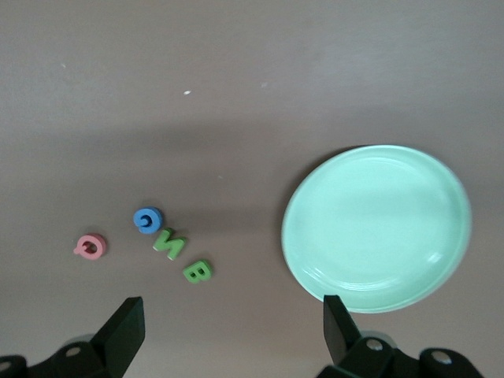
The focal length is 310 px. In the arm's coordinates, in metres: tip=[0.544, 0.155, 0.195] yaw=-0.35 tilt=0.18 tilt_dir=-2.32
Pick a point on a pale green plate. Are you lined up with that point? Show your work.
Pale green plate: at (376, 226)
Spot straight below the gripper: (254, 195)
Offset right in the picture ≈ 0.142 m
Offset up in the picture ≈ -0.036 m
Picture right, in the arm's axes = (cos(yaw), sin(yaw)) = (cos(-0.35), sin(-0.35)) = (0.939, -0.343)
Picture up, in the arm's axes = (-sin(yaw), cos(yaw)) = (0.343, 0.939)
Move = offset right × picture right + offset up × picture up = 0.142 × (0.939, -0.343) + (-0.036) × (0.343, 0.939) = (0.121, -0.083) m
New position = tip + move = (0.544, 0.155) + (0.121, -0.083) = (0.665, 0.072) m
Distance to move = √(0.121² + (-0.083)²) = 0.147 m
Lined up (within 0.02 m)? 0.147 ≥ 0.02, so no
